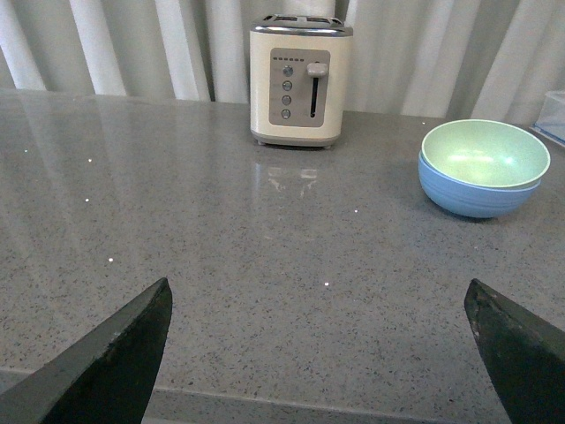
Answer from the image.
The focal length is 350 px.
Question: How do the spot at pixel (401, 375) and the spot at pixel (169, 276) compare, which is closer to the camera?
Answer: spot at pixel (401, 375)

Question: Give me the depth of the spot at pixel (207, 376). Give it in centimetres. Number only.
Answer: 23.7

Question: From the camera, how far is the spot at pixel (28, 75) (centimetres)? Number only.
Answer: 79.9

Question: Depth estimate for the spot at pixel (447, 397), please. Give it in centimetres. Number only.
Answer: 23.2

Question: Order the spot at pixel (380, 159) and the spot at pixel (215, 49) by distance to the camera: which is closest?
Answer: spot at pixel (380, 159)

